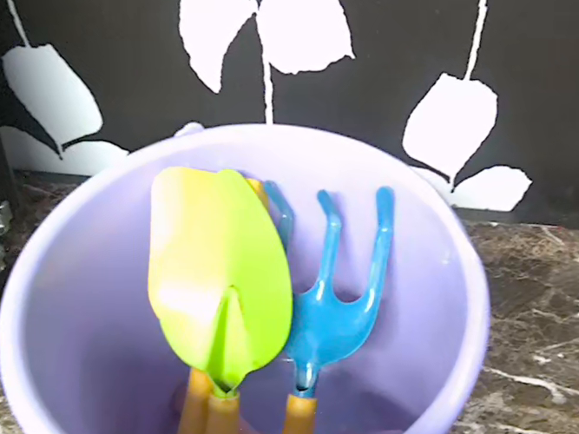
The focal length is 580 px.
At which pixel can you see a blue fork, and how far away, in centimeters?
[335,305], 32.9 centimeters

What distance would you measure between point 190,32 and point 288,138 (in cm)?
22.8

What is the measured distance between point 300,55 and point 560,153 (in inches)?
9.72

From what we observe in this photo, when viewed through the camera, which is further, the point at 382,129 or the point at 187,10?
the point at 382,129

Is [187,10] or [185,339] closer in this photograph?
[185,339]

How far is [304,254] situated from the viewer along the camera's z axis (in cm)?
35.2

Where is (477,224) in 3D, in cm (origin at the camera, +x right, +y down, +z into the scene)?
(17.8, 0.8, 53.9)

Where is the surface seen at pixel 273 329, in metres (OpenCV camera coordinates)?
(-0.008, 0.059, 0.321)

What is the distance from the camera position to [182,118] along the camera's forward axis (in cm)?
57.5

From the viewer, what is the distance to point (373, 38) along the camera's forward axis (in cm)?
49.4

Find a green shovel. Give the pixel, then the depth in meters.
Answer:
(232,295), 0.310 meters

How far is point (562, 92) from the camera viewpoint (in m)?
0.49

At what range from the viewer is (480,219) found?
0.57 meters

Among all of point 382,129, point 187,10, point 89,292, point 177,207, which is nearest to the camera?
point 89,292

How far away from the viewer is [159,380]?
1.188ft

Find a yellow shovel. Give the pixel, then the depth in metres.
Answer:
(182, 215), 0.320 metres

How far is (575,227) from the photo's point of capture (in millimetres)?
544

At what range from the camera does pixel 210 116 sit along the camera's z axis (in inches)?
22.45

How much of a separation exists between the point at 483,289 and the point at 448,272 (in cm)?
3.1

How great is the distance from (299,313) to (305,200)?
6.1cm
